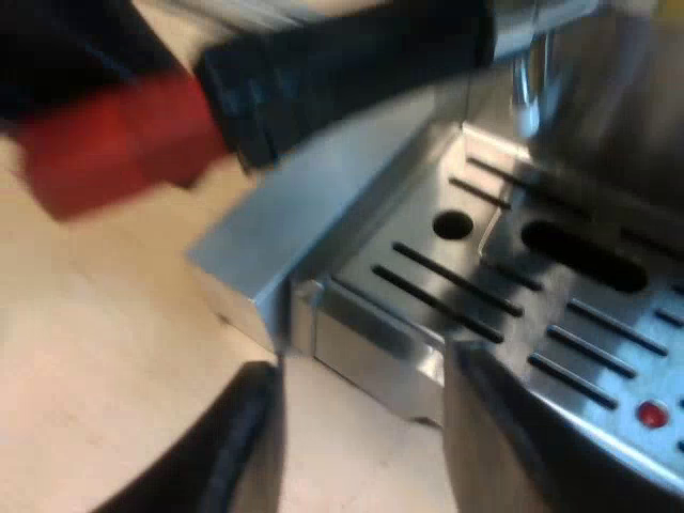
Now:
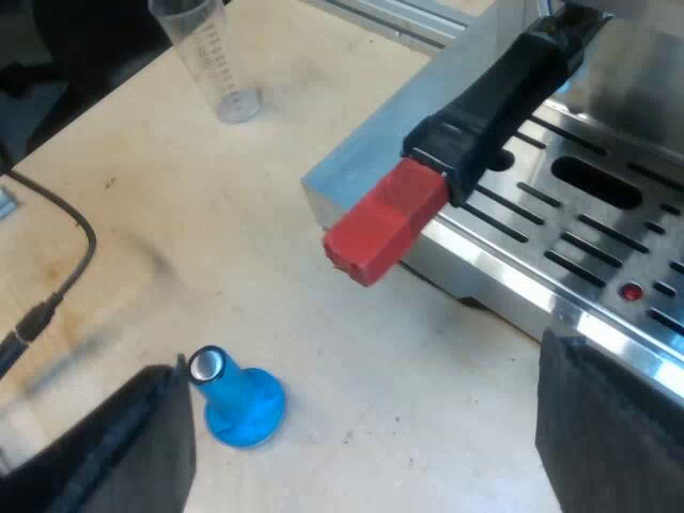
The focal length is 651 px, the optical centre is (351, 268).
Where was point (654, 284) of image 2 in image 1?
[681, 401]
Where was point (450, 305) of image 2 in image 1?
[395, 422]
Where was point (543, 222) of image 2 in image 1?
[520, 313]
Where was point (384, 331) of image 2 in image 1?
[304, 463]
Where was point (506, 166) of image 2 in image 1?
[462, 234]
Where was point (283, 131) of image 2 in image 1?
hidden
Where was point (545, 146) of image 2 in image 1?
[508, 206]
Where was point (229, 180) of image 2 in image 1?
[91, 248]
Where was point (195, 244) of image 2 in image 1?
[38, 339]
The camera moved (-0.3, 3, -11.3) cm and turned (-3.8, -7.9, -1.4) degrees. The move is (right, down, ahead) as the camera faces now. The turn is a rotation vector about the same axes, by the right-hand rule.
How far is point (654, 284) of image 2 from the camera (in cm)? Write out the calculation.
Match in image 1: (681, 401)
Lens distortion: small
Without the rotation = (681, 401) rotated by (3.8, 7.9, 1.4) degrees = (795, 376)
Parallax in x = 795 - 654 = 141 px
Pixels from centre = 795 - 351 = 444 px
Depth = (focal length × move right - pixels from centre × move ahead) / parallax = (651 × (-0.3) - 444 × (-11.3)) / 141 = (-195.3 - (-5017.2)) / 141 = 4821.9 / 141 = 34.2 cm
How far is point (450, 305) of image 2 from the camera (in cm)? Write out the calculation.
Match in image 1: (395, 422)
Lens distortion: small
Without the rotation = (395, 422) rotated by (3.8, 7.9, 1.4) degrees = (482, 382)
Parallax in y = 382 - 305 = 77 px
Pixels from centre = 382 - 268 = 114 px
Depth = (focal length × move down - pixels from centre × move ahead) / parallax = (651 × 3 - 114 × (-11.3)) / 77 = (1953 - (-1288.2)) / 77 = 3241.2 / 77 = 42.1 cm
